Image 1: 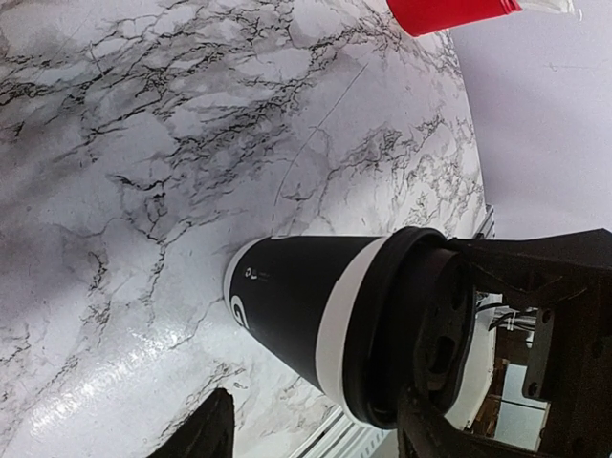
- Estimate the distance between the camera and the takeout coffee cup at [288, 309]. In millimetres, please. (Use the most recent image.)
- 131 millimetres
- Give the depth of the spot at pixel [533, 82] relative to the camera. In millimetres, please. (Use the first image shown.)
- 464 millimetres
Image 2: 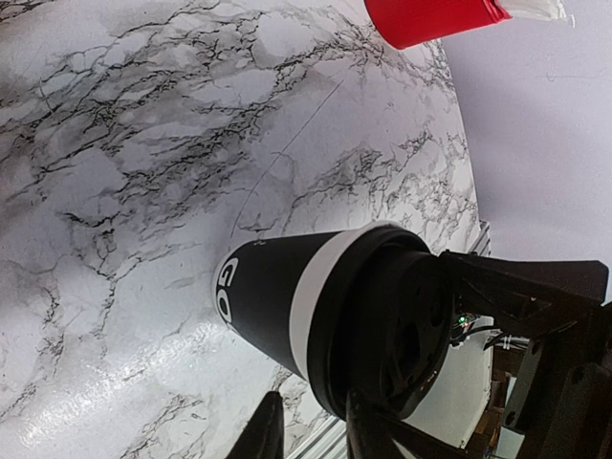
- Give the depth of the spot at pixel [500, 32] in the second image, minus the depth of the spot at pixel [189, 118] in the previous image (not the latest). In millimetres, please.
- 260 millimetres
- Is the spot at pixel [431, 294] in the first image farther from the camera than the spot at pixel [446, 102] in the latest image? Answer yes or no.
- No
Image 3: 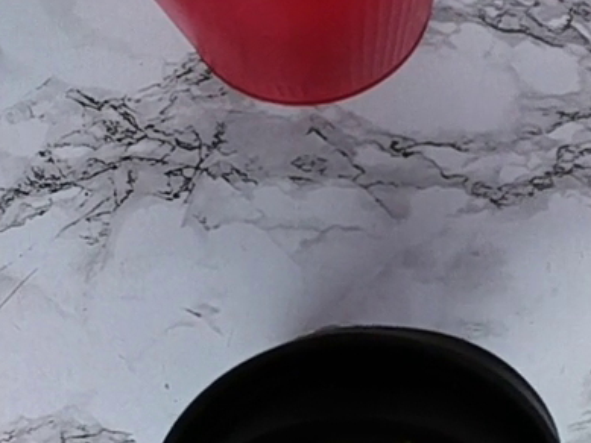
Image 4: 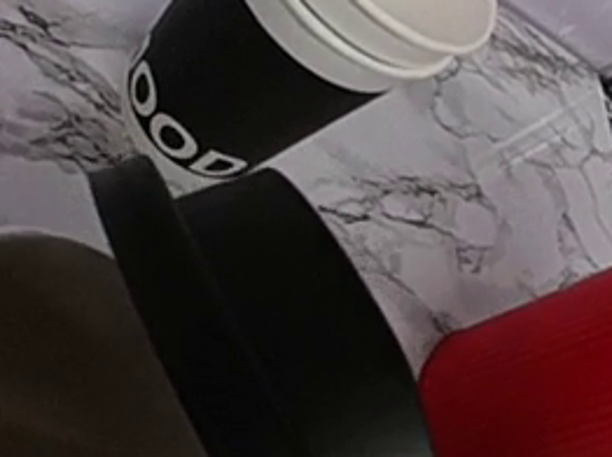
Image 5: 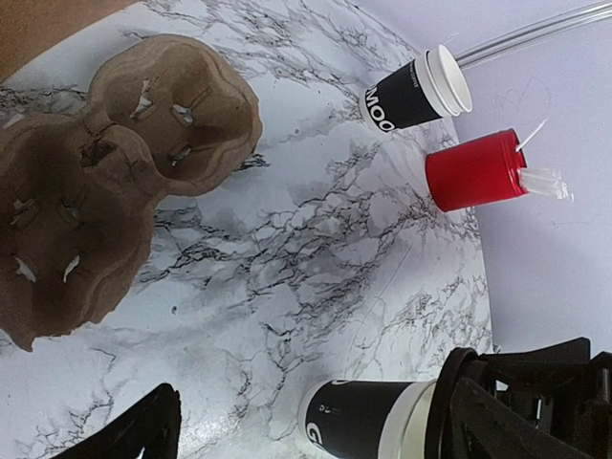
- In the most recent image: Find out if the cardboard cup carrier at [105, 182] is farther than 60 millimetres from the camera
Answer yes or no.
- Yes
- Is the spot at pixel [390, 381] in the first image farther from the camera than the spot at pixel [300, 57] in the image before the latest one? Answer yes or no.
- No
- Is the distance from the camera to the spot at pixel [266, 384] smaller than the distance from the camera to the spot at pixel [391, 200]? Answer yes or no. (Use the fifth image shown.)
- Yes
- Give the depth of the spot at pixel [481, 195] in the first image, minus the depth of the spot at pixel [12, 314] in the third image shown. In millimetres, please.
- 339 millimetres
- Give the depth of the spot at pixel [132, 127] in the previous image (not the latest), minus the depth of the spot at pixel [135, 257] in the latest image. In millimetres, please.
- 150 millimetres
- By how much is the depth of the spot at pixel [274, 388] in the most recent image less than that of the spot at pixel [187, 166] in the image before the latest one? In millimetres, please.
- 56 millimetres
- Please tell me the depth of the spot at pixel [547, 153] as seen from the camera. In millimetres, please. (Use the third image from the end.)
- 197 millimetres
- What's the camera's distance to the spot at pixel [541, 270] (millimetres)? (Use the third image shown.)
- 195 millimetres
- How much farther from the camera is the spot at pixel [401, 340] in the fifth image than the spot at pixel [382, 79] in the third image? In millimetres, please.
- 164 millimetres
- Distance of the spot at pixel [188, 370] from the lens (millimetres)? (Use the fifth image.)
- 194 millimetres
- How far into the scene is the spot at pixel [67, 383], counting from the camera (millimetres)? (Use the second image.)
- 131 millimetres
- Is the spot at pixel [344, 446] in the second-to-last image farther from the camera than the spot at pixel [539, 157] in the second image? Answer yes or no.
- No
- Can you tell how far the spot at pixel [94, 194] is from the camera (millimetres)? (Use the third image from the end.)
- 217 millimetres
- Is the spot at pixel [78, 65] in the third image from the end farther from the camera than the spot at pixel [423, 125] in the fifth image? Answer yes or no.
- No
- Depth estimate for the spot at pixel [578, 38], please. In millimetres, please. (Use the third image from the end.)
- 197 millimetres
